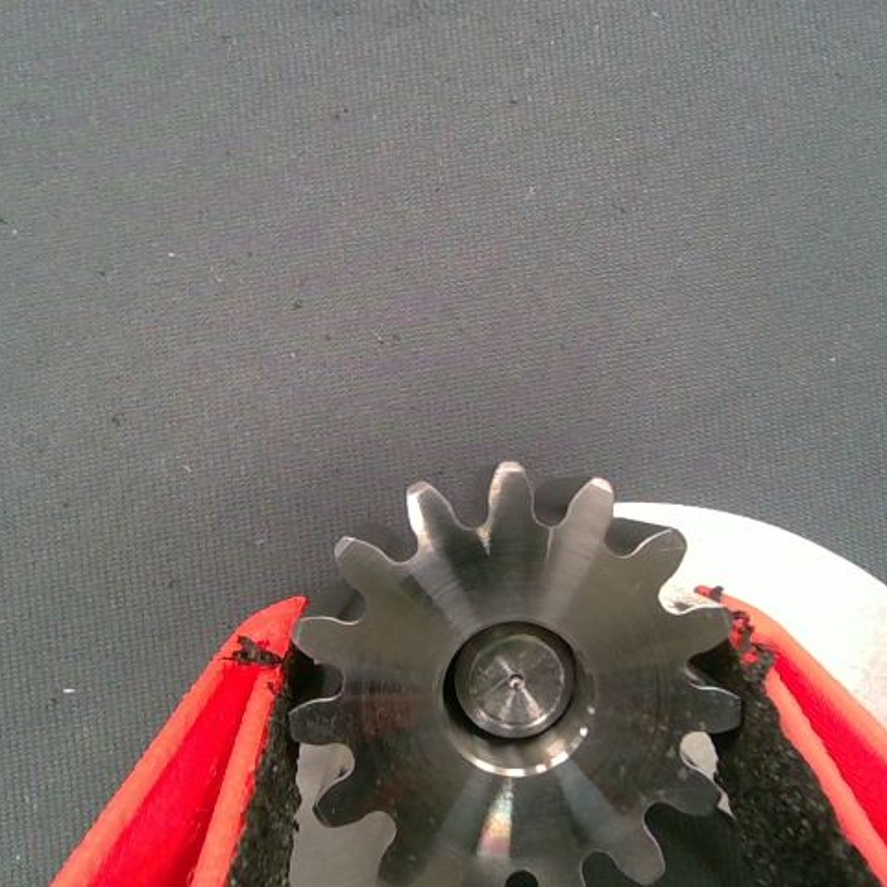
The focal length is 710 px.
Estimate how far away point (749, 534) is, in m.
0.12
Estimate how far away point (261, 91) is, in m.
0.12
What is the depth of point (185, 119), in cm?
11.9
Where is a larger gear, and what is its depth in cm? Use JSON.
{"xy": [396, 686], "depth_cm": 7.5}
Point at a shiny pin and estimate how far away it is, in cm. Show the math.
Pixel: (520, 680)
Opposite edges: (449, 682), (573, 682)
Apparent span = 573 - 449 = 124 px
Real span ~ 1.3 cm
Depth = focal length * real span / apparent span = 710 * 1.3 / 124 = 7.4 cm
